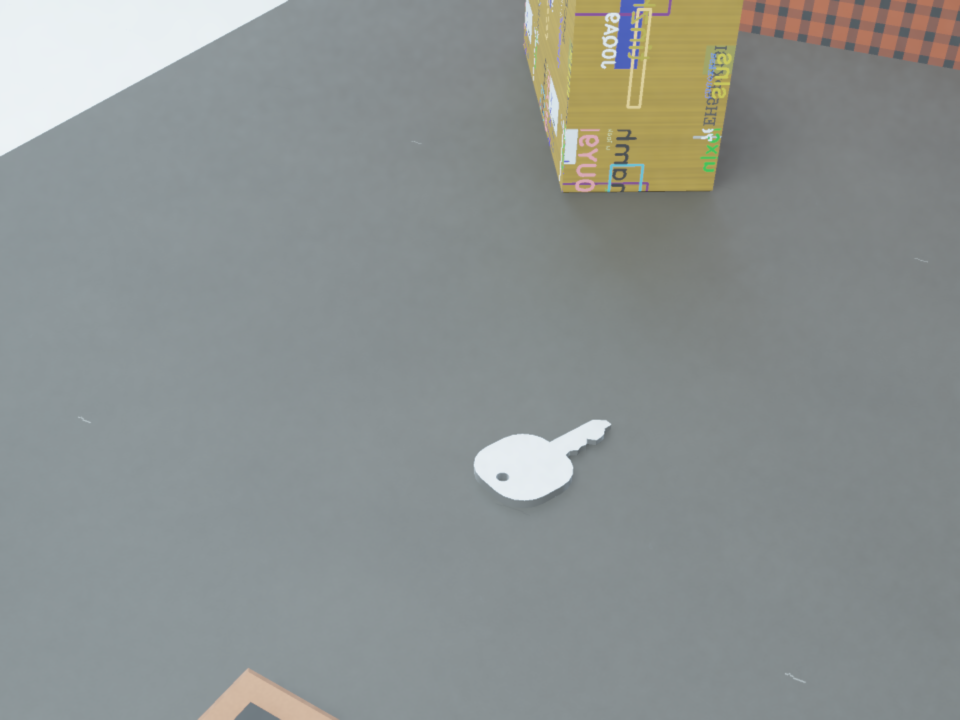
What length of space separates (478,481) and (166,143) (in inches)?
10.24

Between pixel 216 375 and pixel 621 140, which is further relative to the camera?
pixel 621 140

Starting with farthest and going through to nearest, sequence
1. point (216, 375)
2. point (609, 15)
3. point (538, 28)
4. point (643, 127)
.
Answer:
1. point (538, 28)
2. point (643, 127)
3. point (609, 15)
4. point (216, 375)

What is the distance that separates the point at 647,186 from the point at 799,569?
0.215 metres

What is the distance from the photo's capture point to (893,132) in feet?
1.761

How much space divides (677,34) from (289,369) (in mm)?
201

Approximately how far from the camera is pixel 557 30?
48.2cm

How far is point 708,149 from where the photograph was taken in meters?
0.472

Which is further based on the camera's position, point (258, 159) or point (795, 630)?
point (258, 159)

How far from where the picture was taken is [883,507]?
1.083ft

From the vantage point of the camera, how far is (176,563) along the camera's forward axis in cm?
30.6

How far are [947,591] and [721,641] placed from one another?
6.6 centimetres

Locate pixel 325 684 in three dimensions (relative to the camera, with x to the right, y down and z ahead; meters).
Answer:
(-0.037, 0.079, 0.275)

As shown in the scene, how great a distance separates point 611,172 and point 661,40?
0.192ft

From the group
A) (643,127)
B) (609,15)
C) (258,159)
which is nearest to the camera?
(609,15)

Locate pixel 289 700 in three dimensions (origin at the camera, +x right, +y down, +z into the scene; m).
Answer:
(-0.043, 0.076, 0.255)

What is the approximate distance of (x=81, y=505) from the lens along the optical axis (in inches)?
12.71

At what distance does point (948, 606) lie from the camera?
11.82 inches

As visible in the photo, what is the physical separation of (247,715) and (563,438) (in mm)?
136

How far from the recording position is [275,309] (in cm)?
40.5

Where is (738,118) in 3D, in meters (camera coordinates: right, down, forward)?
(0.124, -0.116, 0.545)

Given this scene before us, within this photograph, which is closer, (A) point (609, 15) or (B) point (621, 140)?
(A) point (609, 15)

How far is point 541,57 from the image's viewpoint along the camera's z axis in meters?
0.537
